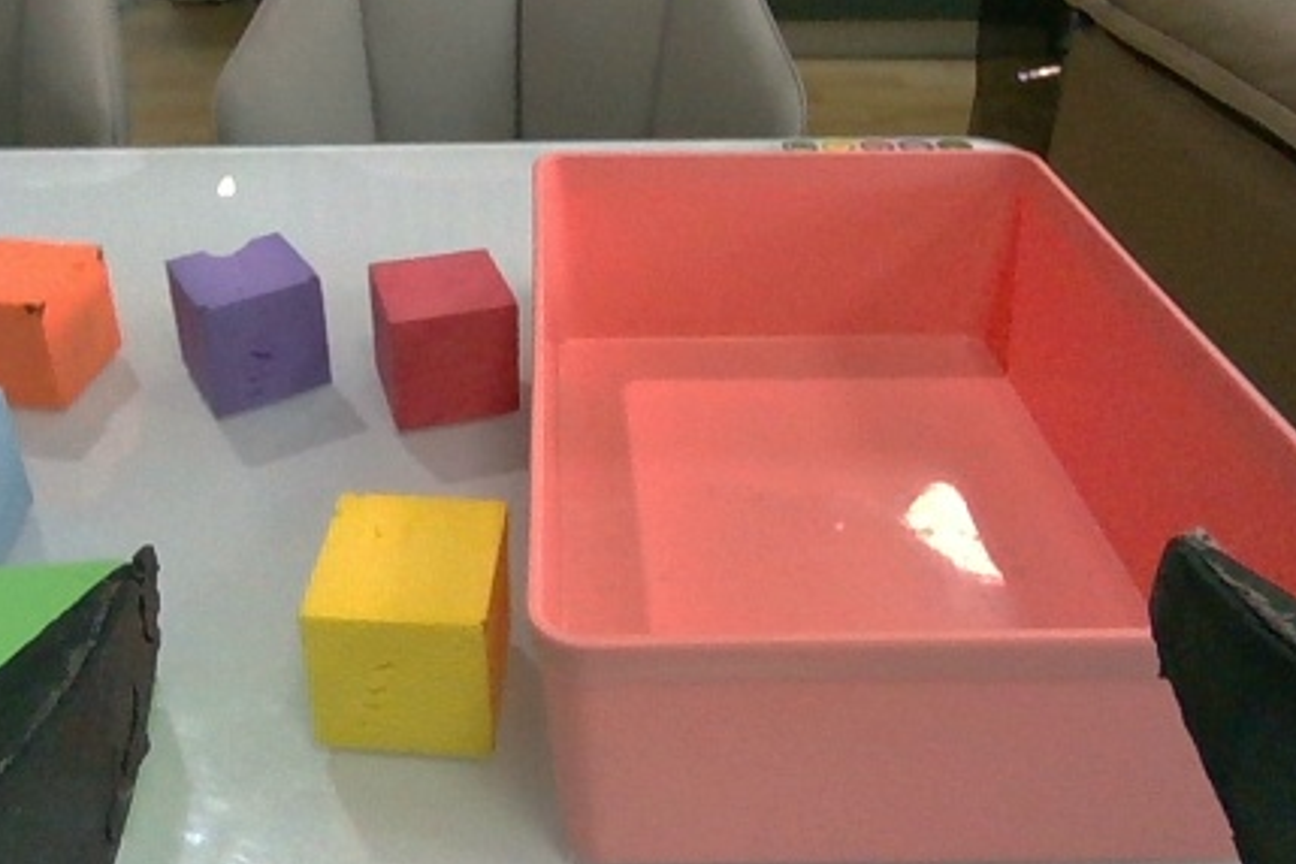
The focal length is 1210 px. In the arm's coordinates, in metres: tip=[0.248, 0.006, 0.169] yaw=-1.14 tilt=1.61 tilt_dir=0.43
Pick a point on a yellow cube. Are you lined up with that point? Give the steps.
Yellow cube: pixel (409, 617)
Spot straight below the gripper: below the image
Error right in the image ≈ -0.046 m
Error up in the image ≈ 0.209 m
Image right, in the arm's axes = (cos(yaw), sin(yaw)) = (cos(-1.14), sin(-1.14)) = (0.418, -0.909)
Image up, in the arm's axes = (-sin(yaw), cos(yaw)) = (0.909, 0.418)
Move = error right × image right + error up × image up = -0.046 × (0.418, -0.909) + 0.209 × (0.909, 0.418) = (0.171, 0.129) m
Goal = tip + move = (0.248, 0.006) + (0.171, 0.129) = (0.419, 0.135) m
Distance to move = √(0.171² + 0.129²) = 0.214 m
Lined up (within 0.02 m)? 0.214 ≥ 0.02, so no
